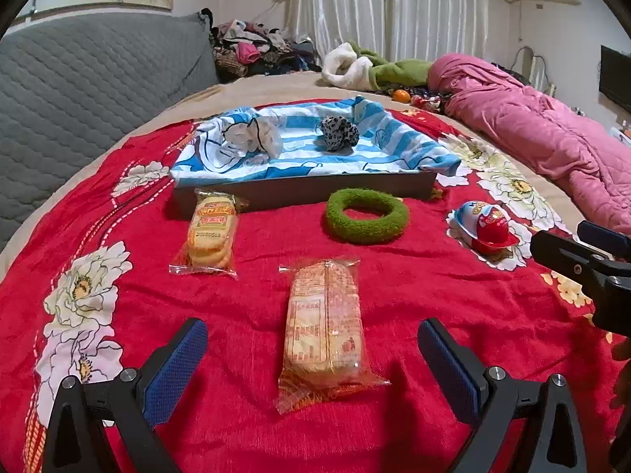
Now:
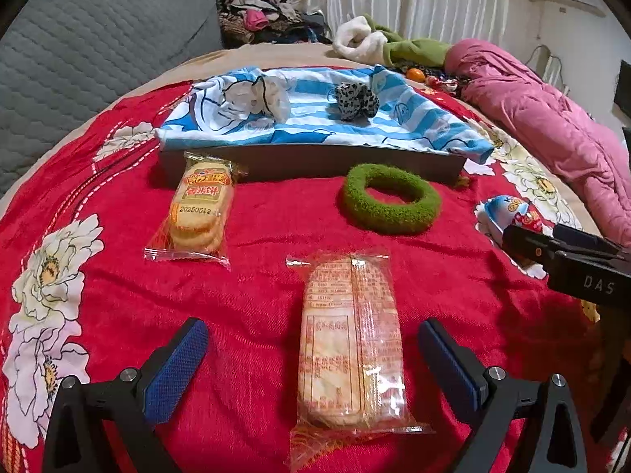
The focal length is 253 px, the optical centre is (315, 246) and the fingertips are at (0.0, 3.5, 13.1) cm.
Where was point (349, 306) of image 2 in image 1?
[322, 293]
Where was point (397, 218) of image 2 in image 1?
[368, 231]
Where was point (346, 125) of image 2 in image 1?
[331, 155]
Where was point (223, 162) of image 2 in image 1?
[227, 196]
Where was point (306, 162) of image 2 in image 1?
[295, 192]
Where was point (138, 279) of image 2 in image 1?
[164, 289]
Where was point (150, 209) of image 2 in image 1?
[170, 236]
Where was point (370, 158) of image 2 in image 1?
[348, 183]
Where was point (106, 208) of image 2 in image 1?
[130, 236]
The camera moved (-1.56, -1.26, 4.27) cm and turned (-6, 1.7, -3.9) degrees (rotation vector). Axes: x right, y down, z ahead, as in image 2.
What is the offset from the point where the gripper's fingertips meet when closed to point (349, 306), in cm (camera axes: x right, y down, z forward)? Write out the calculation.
In image 1: (322, 293)
Lens distortion: small
Corrected for the turn = (322, 293) rotated by (6, -1.7, 3.9) degrees = (312, 266)
Shift in y = 266 - 306 = -40 px
Pixels from centre = 266 - 246 = 20 px
Depth = (focal length * move down - pixels from centre * move ahead) / shift = (253 * (-1.26) - 20 * 4.27) / (-40) = (-318.78 - 85.4) / (-40) = -404.18 / (-40) = 10.1 cm
Right of the camera = (x - centre x) * depth / focal length = (349 - 315) * 10.1 / 253 = 1.4 cm
Down from the camera = (y - centre y) * depth / focal length = (306 - 246) * 10.1 / 253 = 2.4 cm
From the fingertips = (right, down, depth) - fingertips = (1.4, 2.4, 10.1) - (0.0, 3.5, 13.1) = (1.4, -1.1, -3.0) cm
Between the fingers? maybe
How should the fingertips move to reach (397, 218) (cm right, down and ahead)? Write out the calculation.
In image 1: (368, 231)
Lens distortion: too large to triangulate
Depth ~ 16.0 cm
Right of the camera ~ 5.5 cm
Down from the camera ~ -1.8 cm
From the fingertips = (right, down, depth) - fingertips = (5.5, -1.8, 16.0) - (0.0, 3.5, 13.1) = (5.5, -5.3, 2.9) cm
Between the fingers? no
